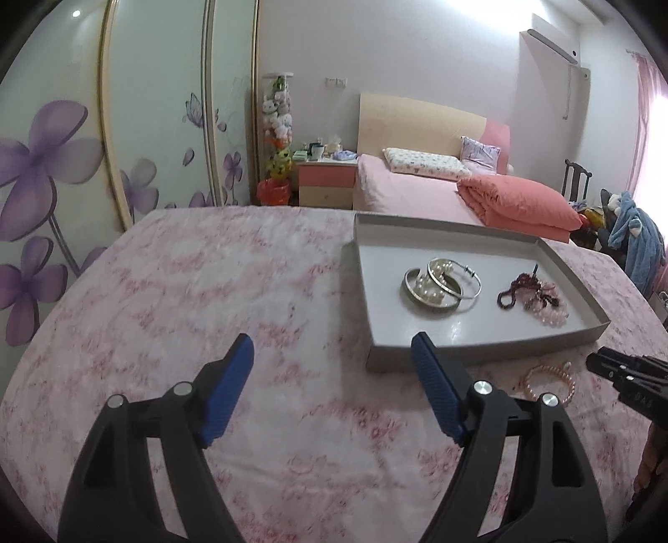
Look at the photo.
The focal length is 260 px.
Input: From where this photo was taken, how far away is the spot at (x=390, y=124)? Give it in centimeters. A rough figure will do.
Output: about 184 centimetres
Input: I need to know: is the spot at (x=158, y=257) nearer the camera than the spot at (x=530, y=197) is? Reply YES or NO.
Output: YES
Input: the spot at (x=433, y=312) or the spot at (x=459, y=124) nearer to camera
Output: the spot at (x=433, y=312)
